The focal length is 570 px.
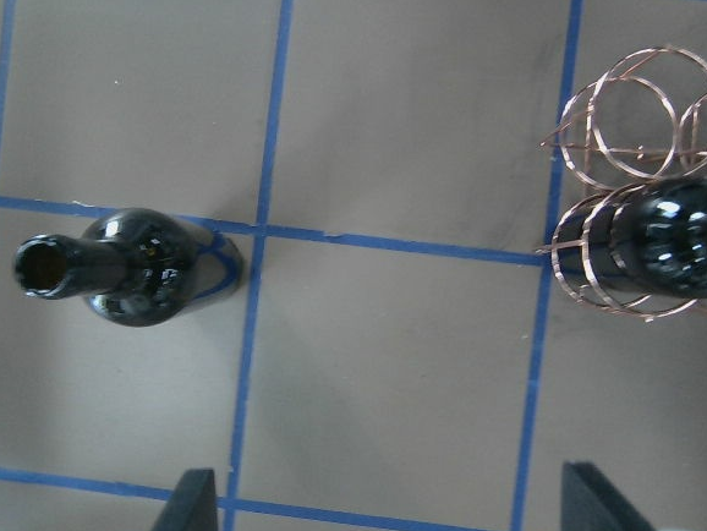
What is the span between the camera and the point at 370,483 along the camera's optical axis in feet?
1.59

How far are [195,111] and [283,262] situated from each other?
0.494 ft

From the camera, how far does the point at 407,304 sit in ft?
1.58

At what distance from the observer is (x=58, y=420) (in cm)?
49.4

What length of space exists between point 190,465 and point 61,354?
0.15 metres

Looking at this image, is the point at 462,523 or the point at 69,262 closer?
the point at 69,262

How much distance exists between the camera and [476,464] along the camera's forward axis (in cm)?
48.3

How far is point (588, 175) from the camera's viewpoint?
477 millimetres

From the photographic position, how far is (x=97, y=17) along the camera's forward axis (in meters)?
0.49

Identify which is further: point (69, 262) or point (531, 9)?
point (531, 9)

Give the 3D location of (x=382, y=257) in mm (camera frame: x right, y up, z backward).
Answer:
(25, 7, -483)

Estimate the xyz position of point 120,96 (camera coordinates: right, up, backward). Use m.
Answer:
(-0.202, 0.147, -0.488)

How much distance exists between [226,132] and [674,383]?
0.43 metres

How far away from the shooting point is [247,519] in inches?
19.27

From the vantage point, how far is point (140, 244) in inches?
12.49

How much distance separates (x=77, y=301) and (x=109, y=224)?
0.663ft

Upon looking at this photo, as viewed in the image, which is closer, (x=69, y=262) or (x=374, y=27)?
(x=69, y=262)

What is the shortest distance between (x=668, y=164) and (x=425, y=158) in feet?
0.65

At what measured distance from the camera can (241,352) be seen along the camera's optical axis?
0.49m

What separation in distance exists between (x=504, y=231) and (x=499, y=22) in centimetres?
17.6

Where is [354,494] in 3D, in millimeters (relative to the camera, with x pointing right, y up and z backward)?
(1, -198, -487)
